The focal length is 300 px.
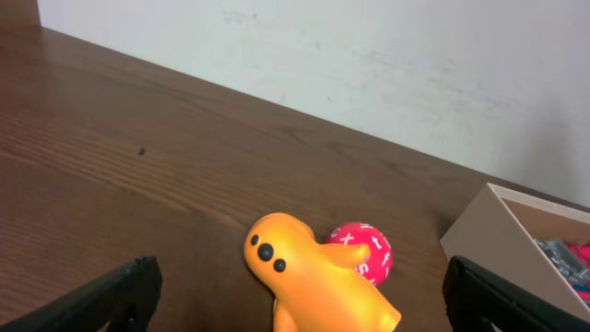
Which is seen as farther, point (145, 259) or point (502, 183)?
point (502, 183)

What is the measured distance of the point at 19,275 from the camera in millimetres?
215

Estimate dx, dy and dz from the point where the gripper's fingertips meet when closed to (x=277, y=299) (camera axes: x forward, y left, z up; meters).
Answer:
(0.140, 0.015, -0.071)

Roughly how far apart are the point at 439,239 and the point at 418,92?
0.943 feet

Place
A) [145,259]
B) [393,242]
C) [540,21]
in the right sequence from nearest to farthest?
[145,259], [393,242], [540,21]

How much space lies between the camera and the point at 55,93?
0.41m

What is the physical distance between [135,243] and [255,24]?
419 mm

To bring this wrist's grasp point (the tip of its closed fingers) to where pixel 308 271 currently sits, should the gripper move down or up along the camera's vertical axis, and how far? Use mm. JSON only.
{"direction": "down", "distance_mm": 45}

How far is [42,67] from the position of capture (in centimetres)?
45.2

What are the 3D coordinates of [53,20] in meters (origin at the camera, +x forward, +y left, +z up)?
(0.562, 0.464, 0.277)

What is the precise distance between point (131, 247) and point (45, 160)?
0.15 m

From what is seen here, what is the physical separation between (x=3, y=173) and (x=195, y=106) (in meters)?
0.26

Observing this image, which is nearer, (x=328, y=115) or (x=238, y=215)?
(x=238, y=215)

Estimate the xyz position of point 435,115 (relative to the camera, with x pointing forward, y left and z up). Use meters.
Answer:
(0.581, -0.269, 0.100)

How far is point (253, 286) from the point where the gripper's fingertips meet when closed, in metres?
0.19

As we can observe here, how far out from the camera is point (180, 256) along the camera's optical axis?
0.27 meters

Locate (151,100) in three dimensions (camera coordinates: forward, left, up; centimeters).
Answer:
(47.0, 23.0, 10.5)

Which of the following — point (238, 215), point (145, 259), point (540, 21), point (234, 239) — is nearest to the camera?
point (145, 259)

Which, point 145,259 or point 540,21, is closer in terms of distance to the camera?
point 145,259

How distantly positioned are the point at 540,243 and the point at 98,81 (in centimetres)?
65.6

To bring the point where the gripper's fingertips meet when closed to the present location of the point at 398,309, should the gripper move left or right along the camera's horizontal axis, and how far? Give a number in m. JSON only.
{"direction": "right", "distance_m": 0.100}

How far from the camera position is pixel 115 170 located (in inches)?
12.86

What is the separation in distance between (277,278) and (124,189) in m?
0.19

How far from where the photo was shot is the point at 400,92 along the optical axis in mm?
564

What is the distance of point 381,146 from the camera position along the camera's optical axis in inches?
23.25

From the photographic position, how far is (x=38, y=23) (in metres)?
0.56

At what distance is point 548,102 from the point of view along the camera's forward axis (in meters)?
0.55
